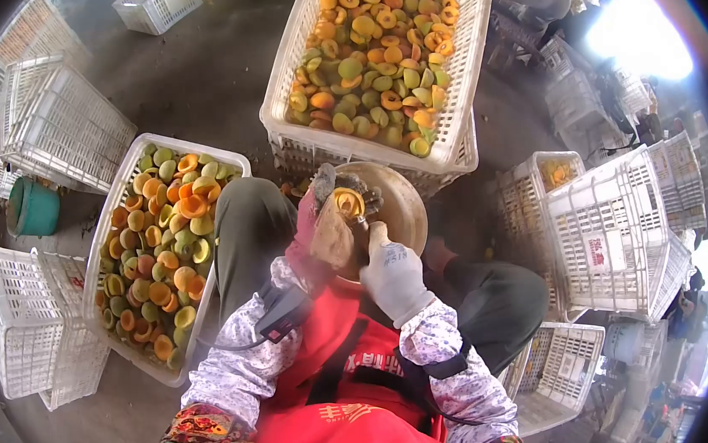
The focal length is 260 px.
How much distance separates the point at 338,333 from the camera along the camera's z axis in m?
0.388

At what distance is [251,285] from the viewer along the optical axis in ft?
1.089

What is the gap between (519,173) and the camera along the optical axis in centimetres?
68.2

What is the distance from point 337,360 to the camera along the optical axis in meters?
0.341

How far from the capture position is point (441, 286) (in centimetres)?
61.1

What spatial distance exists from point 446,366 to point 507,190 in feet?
2.221

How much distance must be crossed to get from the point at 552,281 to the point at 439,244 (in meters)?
0.383

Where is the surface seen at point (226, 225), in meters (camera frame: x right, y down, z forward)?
(-0.172, 0.003, 0.324)

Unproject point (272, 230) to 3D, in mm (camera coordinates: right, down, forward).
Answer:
(-109, 11, 341)

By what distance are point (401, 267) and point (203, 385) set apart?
10.61 inches

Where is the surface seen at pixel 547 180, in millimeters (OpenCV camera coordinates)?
(610, -144, 647)

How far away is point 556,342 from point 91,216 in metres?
1.921

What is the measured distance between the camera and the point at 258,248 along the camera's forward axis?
0.334 m

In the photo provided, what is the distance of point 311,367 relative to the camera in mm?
328

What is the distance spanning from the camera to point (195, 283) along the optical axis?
1.412 ft

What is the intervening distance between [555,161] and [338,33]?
0.752 metres

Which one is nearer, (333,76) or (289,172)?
(333,76)

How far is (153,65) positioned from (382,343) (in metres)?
1.278

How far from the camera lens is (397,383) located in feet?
1.109
